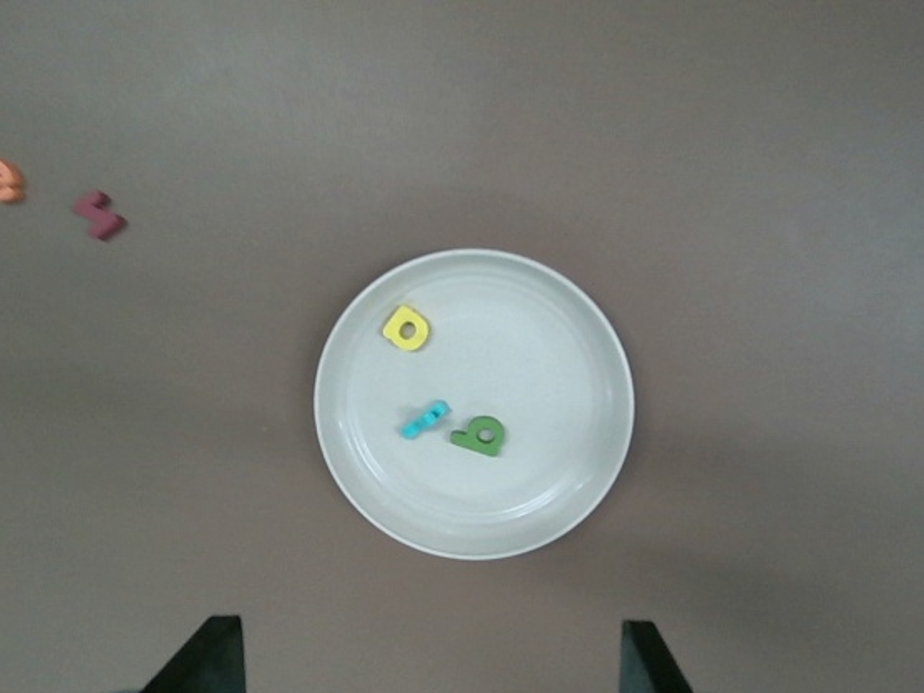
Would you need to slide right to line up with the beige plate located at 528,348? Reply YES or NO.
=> YES.
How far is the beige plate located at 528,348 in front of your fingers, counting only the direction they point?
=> 253 mm.
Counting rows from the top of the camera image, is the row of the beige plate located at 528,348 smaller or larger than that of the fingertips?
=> Smaller.
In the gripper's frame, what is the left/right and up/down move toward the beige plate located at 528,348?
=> 44 mm to the right and 64 mm up.
